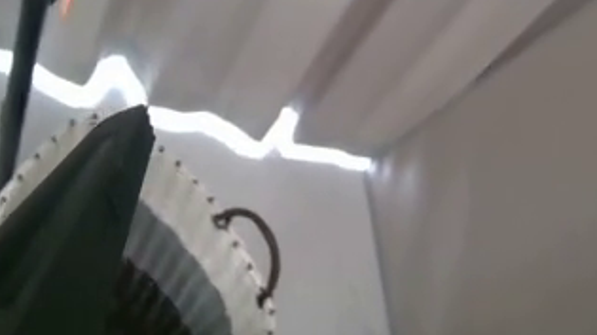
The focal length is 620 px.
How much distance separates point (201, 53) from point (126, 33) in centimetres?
18.2

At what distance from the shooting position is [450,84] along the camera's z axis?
1563mm

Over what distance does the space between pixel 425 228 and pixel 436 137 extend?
23.2 centimetres

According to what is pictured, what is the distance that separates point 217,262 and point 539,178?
0.68 metres

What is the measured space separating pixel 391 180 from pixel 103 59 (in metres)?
0.80

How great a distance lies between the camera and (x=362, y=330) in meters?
1.48

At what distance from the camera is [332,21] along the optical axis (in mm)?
1400

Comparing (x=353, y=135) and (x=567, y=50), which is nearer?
(x=567, y=50)

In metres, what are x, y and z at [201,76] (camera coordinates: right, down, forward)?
(-0.245, -0.234, 1.572)

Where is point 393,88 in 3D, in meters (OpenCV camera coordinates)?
(0.248, -0.210, 1.588)

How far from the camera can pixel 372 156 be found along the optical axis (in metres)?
1.76

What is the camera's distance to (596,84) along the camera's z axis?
1147 millimetres

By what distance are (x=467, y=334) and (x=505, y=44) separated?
26.55 inches

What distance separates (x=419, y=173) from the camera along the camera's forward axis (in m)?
1.56

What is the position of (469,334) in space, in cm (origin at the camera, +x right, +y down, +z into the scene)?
(36.1, 35.2, 129.6)

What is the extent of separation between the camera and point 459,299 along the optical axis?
1.34 meters

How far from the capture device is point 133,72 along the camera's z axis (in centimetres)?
154.9

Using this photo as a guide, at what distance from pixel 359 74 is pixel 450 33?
0.26m

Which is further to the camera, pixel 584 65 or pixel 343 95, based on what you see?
pixel 343 95

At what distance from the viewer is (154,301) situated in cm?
104.4
